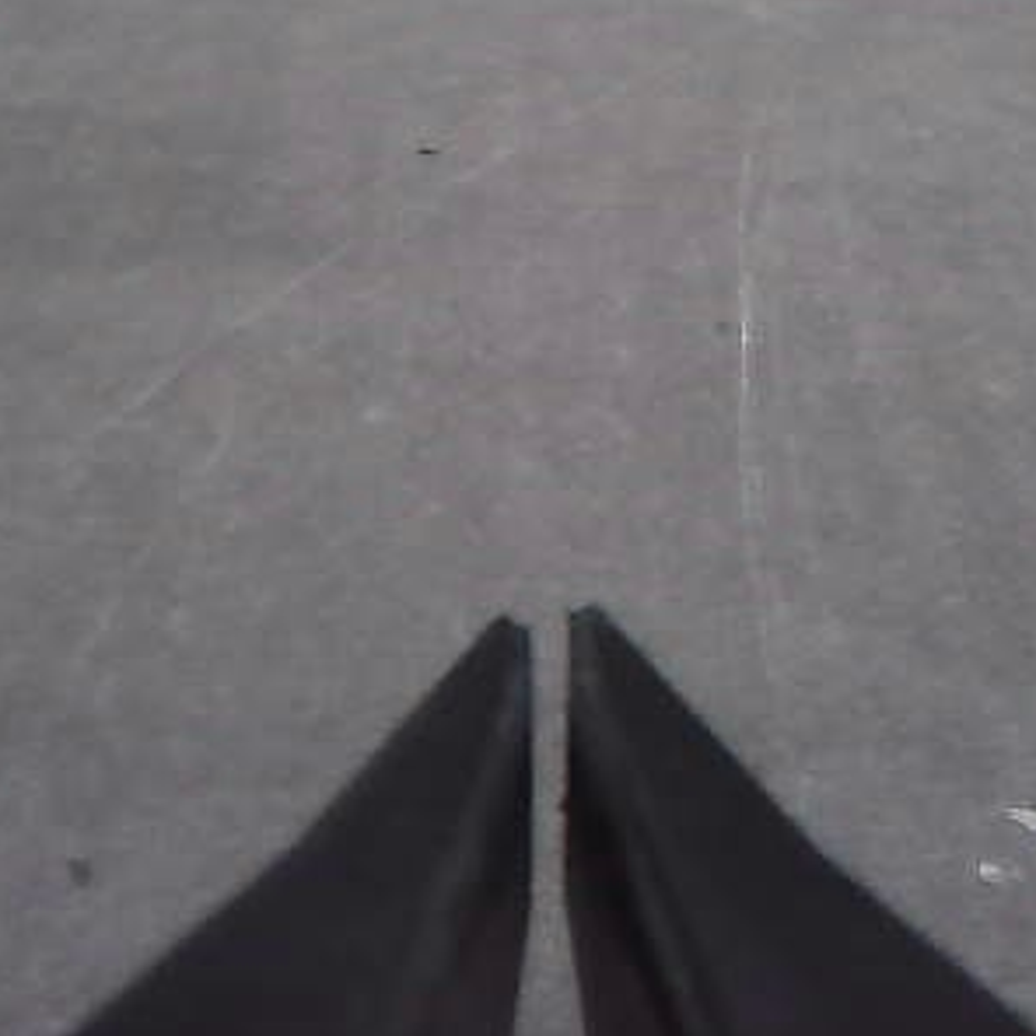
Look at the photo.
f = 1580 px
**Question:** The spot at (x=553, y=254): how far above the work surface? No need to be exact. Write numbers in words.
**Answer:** Zero millimetres

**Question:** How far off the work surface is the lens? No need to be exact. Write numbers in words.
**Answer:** Two hundred eight millimetres

